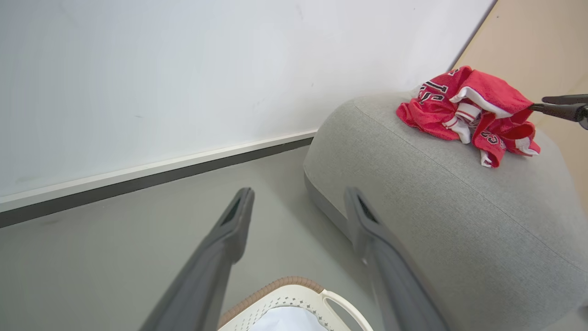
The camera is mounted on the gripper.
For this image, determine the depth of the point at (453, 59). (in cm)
139.2
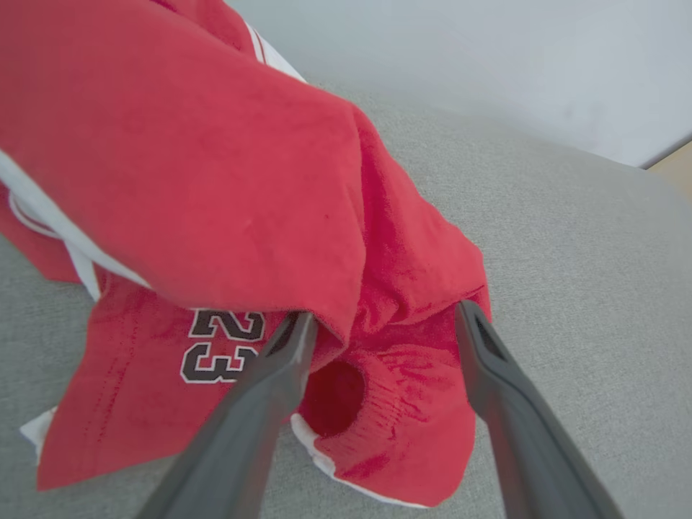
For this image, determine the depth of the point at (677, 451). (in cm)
23.4
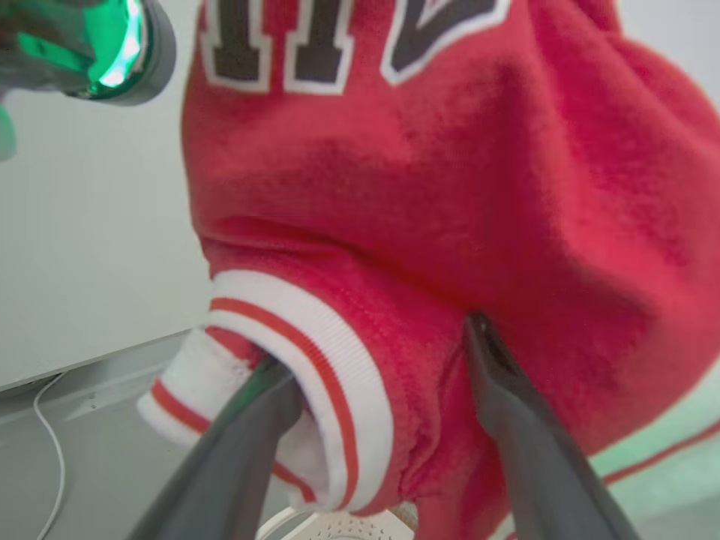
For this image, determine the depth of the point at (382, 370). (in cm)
9.3
